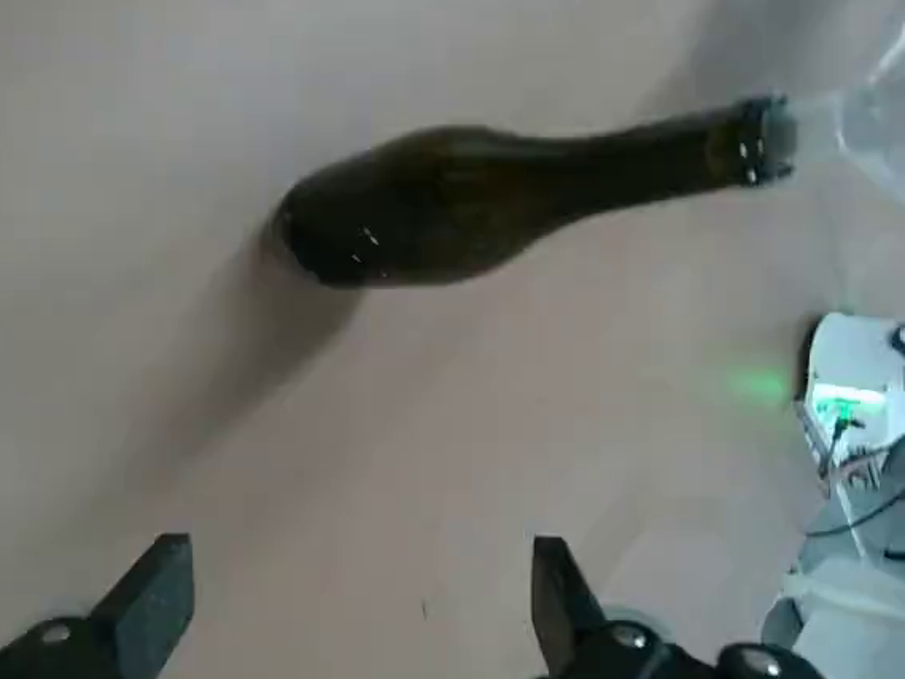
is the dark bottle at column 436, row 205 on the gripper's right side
yep
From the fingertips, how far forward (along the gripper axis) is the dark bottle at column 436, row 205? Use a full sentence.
Counting only the direction the gripper points, the dark bottle at column 436, row 205 is ahead of the jaw tips by 16.3 cm.
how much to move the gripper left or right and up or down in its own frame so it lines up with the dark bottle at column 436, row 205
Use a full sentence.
Aligning the claw with the dark bottle at column 436, row 205 in gripper coordinates takes 2.4 cm right and 10.1 cm up.
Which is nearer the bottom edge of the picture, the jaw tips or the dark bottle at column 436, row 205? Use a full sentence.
The jaw tips are nearer the bottom of the picture than the dark bottle at column 436, row 205.
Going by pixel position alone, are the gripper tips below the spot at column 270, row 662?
Nope.
